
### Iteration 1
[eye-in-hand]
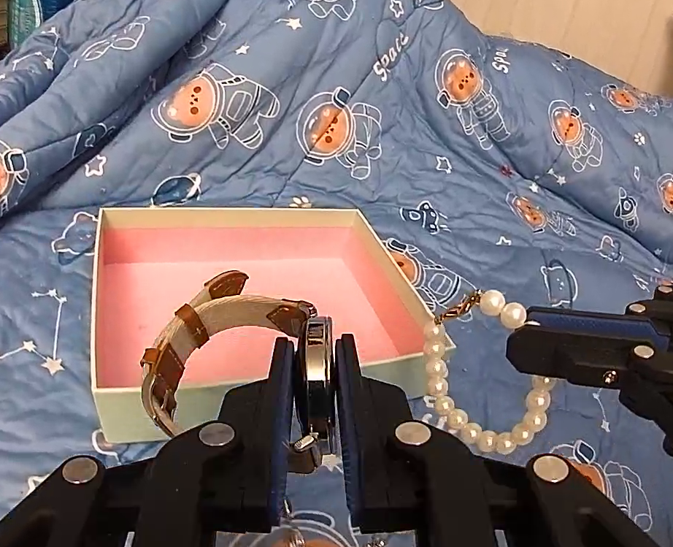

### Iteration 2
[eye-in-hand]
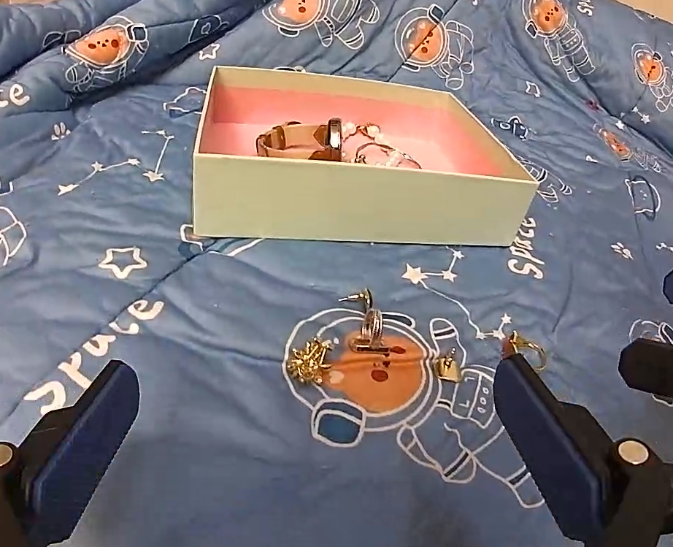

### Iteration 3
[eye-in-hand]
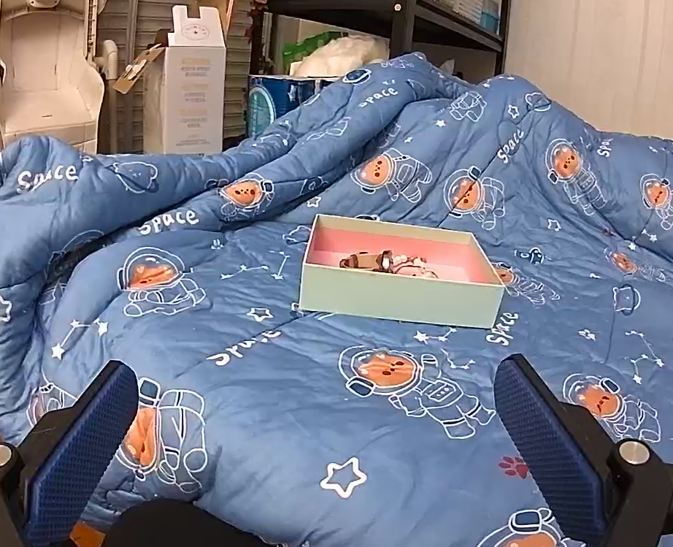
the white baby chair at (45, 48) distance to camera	43 inches
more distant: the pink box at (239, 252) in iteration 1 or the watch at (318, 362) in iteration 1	the pink box
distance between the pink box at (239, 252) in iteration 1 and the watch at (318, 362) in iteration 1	10 inches
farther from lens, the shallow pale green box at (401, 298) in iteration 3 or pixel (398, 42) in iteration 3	pixel (398, 42) in iteration 3
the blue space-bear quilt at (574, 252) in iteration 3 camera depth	25 inches
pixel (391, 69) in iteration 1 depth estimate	19 inches
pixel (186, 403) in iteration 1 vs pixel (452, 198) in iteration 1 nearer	pixel (186, 403) in iteration 1
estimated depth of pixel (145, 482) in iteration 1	3 inches
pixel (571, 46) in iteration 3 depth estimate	51 inches
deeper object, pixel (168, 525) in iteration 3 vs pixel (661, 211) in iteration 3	pixel (661, 211) in iteration 3
